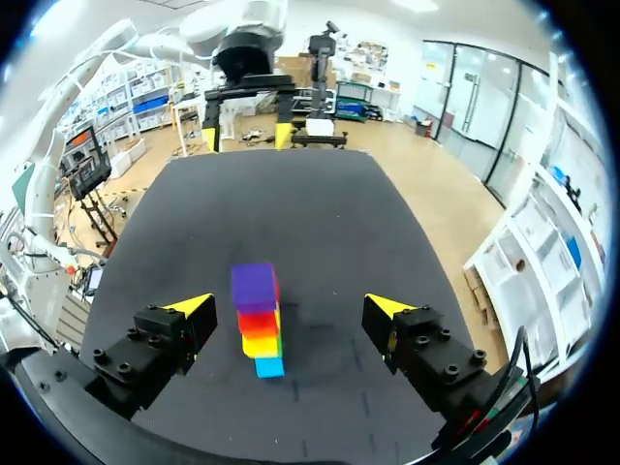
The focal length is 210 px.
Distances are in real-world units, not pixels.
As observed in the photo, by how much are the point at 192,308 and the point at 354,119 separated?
14.098ft

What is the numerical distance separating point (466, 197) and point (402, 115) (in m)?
3.20

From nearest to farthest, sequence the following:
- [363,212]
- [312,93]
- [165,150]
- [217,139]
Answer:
[217,139], [363,212], [312,93], [165,150]

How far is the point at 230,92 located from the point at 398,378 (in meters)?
0.46

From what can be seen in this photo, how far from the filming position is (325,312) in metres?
0.27

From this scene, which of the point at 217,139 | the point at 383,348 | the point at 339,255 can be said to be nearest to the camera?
the point at 383,348

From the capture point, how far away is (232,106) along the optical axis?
110.08 inches

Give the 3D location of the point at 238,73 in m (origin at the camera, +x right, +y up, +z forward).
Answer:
(-0.080, 0.211, 0.216)

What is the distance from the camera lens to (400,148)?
273.0 cm

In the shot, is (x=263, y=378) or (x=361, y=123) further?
(x=361, y=123)

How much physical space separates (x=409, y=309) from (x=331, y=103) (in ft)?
13.01

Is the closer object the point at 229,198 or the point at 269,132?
the point at 229,198

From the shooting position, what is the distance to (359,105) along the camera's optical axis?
3.51 m

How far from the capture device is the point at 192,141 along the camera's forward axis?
260.1cm

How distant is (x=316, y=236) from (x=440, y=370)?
1.095ft

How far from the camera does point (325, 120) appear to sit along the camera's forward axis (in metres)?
2.25

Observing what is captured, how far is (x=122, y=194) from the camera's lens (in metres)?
1.68

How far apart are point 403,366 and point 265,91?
32.1cm

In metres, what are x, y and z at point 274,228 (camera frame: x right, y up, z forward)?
(-0.041, -0.004, 0.381)

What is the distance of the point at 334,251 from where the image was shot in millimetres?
348

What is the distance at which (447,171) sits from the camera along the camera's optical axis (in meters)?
2.36

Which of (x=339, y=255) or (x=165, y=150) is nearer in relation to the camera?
(x=339, y=255)

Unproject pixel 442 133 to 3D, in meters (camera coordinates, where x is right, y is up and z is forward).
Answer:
(3.222, 2.057, 3.342)
